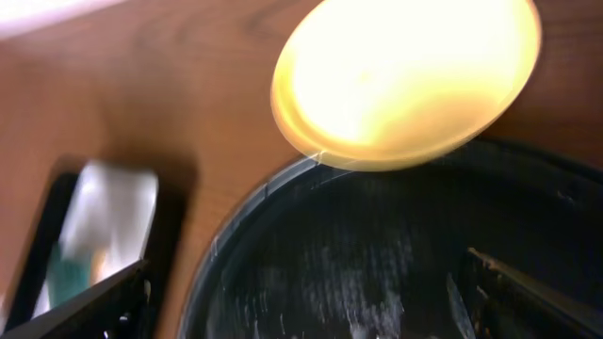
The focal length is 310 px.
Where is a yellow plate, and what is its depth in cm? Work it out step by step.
Location: (406, 76)
Edges: (271, 85), (524, 85)
Size in the image = 524 - 271 = 253 px
Real size ≈ 18.4 cm
Distance = focal length · real size / size in the image = 310 · 18.4 / 253 = 22.5 cm
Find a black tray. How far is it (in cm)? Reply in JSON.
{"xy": [312, 246], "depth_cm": 24.4}
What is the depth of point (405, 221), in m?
0.220
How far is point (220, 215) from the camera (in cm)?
29.4
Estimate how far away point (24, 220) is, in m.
0.432
